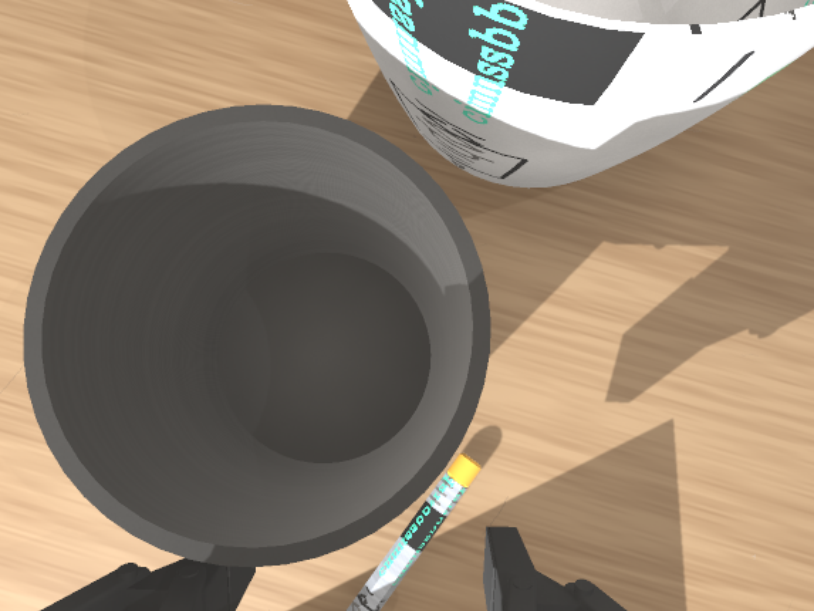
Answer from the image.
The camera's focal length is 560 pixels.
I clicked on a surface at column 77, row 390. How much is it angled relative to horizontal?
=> approximately 89°
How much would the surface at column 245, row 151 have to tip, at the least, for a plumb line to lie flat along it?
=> approximately 2°
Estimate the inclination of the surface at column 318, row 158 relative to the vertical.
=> approximately 3°
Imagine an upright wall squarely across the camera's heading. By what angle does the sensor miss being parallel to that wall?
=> approximately 80°
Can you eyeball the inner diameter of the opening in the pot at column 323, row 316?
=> approximately 0.10 m
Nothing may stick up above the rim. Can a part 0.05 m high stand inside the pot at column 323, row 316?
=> yes
